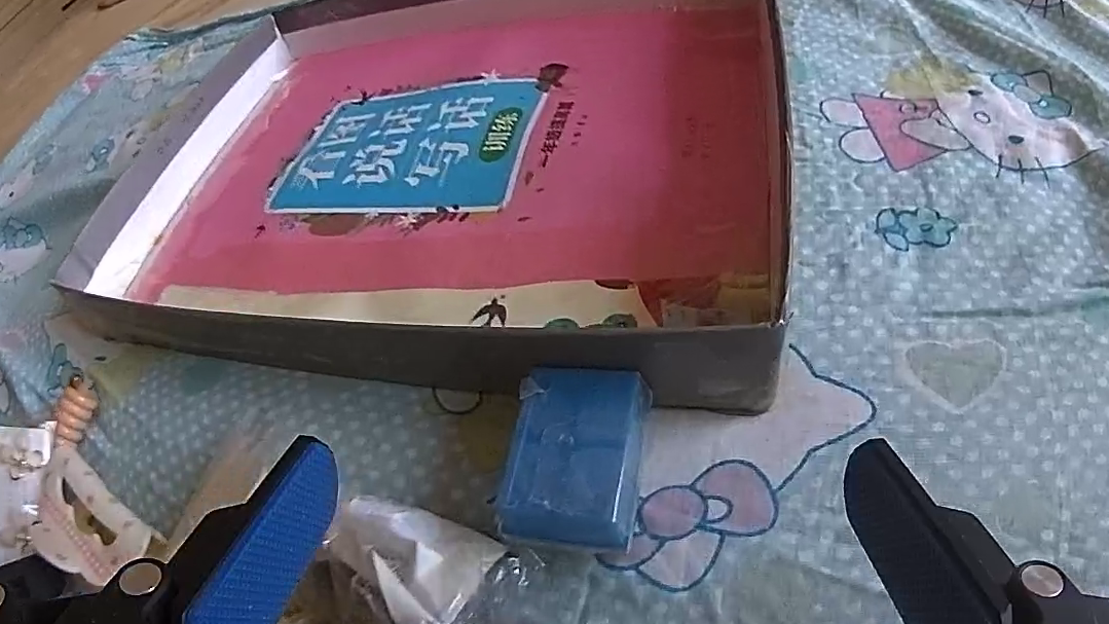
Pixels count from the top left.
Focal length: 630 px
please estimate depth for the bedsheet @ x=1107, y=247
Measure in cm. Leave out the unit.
16.6

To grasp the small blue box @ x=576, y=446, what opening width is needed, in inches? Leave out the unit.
1.2

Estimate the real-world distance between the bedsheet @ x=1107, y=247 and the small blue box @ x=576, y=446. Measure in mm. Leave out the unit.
192

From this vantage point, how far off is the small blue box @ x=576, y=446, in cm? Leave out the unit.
14.2

